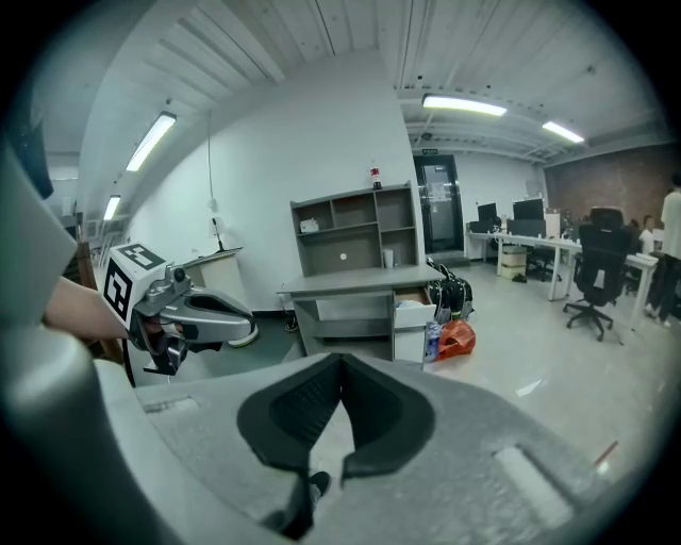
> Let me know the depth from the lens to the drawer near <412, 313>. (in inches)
Approximately 29.9 inches
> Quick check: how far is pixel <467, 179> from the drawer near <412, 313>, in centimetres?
Approximately 423.6 centimetres
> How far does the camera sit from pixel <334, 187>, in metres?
Approximately 1.169 metres
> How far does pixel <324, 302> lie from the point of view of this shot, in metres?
Approximately 1.419 metres
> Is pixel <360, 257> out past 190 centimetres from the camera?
No
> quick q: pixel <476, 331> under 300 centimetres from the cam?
Yes
